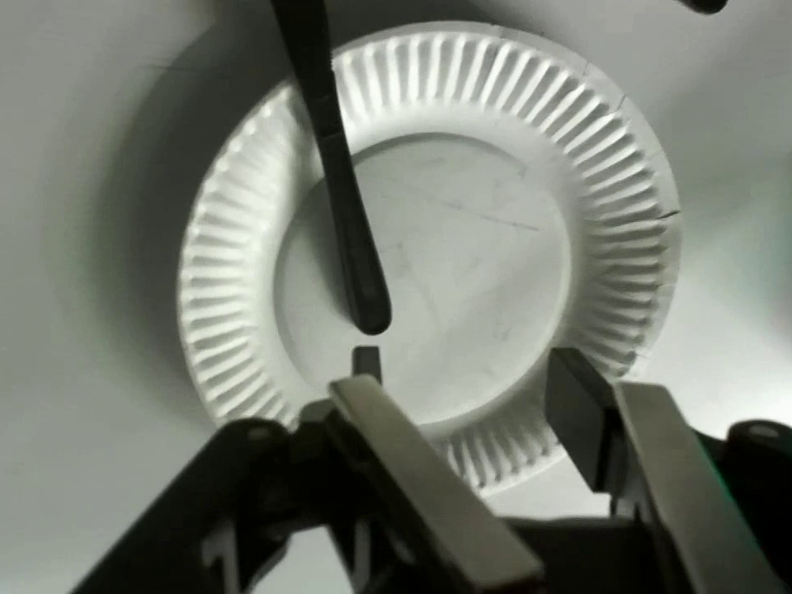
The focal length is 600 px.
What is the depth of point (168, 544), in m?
0.084
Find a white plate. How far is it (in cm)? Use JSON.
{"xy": [517, 180], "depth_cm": 27.2}
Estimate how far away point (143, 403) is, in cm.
27.5
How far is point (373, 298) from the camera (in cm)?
26.9
